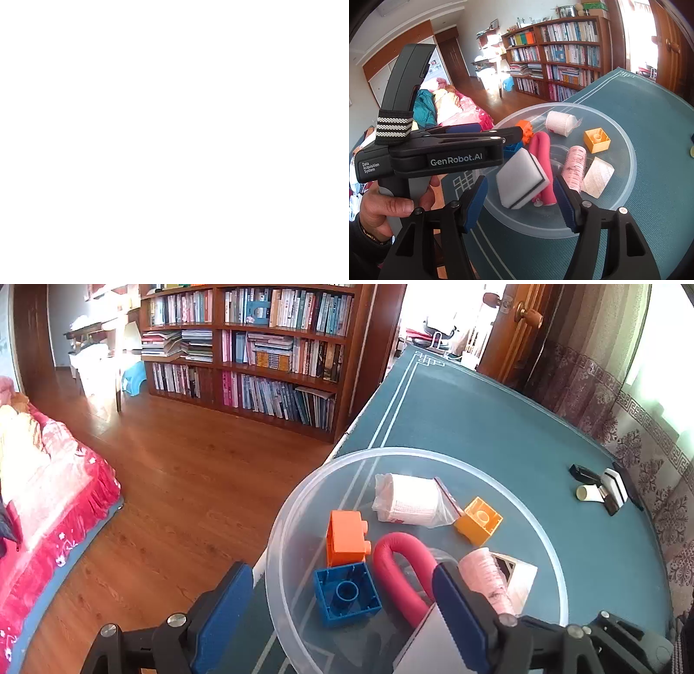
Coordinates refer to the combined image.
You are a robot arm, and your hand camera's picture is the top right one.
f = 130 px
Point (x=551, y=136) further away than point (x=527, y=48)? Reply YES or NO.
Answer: NO
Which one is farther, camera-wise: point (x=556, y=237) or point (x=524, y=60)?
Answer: point (x=524, y=60)
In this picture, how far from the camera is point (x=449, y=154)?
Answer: 3 in
